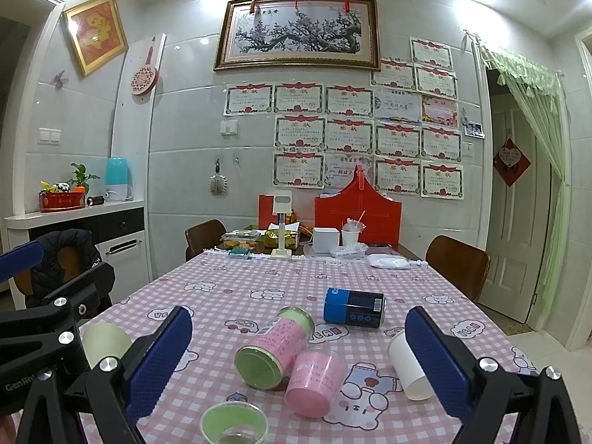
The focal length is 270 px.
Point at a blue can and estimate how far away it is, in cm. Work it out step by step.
Position in the image: (355, 306)
Opposite edges: (352, 326), (356, 290)
Size in pixels = sqrt((356 - 352)^2 + (326 - 290)^2) = 36 px
True size ≈ 6.7 cm
Distance = focal length * true size / size in pixels = 270 * 6.7 / 36 = 50.2 cm
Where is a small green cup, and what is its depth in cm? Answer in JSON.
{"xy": [234, 432], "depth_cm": 22.3}
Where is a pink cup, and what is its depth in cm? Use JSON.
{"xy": [314, 382], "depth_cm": 25.3}
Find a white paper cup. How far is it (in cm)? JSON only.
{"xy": [408, 365], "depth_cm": 28.7}
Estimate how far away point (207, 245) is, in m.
1.080
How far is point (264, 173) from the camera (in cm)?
142.6
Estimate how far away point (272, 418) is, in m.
0.253
